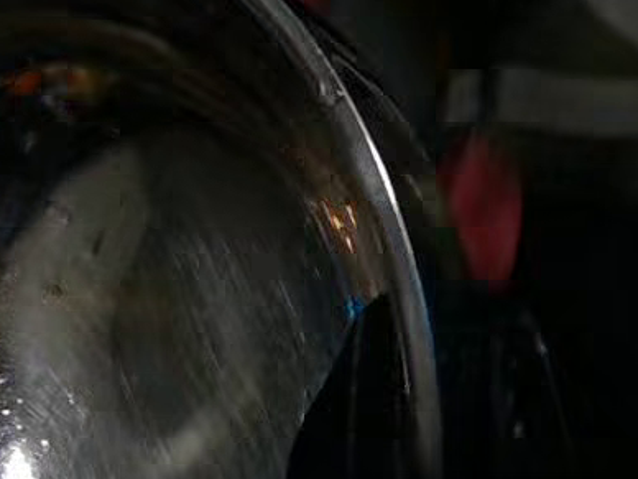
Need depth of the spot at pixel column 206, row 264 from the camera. approximately 5.5 in
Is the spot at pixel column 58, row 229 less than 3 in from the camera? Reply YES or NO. NO
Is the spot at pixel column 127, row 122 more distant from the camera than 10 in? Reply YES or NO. NO
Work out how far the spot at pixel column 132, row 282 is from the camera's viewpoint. approximately 6.1 in
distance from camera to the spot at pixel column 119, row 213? approximately 6.2 in
